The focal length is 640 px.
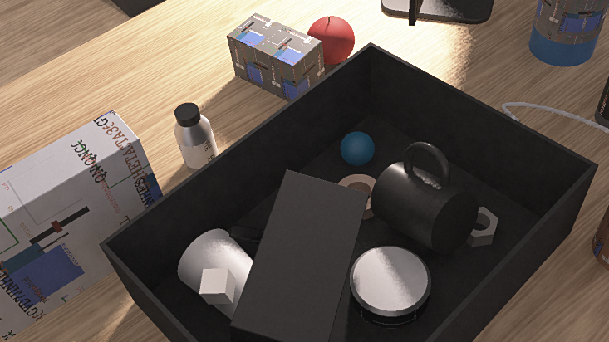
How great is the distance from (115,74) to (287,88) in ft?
0.94

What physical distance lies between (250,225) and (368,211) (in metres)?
0.14

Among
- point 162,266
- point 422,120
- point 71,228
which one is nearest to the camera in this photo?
point 71,228

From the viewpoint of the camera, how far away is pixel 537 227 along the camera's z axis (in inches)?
23.40

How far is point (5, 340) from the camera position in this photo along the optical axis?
70.0 cm

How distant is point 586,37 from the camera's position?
86.2cm

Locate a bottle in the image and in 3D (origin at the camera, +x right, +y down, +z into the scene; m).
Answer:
(193,137), at (-0.135, -0.041, 0.776)

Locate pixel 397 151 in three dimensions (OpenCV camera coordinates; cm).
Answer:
(12.0, -2.5, 82.3)

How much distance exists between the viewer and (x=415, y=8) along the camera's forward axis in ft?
2.58

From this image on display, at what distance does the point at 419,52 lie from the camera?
0.94 meters

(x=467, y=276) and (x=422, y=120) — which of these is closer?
(x=467, y=276)

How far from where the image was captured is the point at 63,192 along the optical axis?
0.63 m

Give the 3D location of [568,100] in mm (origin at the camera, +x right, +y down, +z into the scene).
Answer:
(352, -94, 858)

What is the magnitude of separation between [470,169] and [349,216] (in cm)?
22.8

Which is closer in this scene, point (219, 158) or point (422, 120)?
point (219, 158)

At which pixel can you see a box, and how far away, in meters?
(276, 56), 0.852 meters

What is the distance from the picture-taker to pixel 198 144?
784 millimetres

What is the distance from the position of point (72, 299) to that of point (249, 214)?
0.746ft

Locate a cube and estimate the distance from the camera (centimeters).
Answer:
[218, 285], 61.5 centimeters

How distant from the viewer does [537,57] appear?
913 millimetres

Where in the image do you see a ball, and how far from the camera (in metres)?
(357, 149), 0.782 metres
